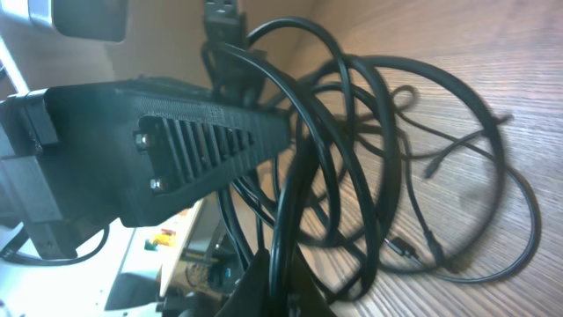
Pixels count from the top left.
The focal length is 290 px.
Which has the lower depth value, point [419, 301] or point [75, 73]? Looks like point [75, 73].
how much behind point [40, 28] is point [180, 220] By about 202.5 cm.
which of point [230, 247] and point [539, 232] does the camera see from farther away That would be point [230, 247].
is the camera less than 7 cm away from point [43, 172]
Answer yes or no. no
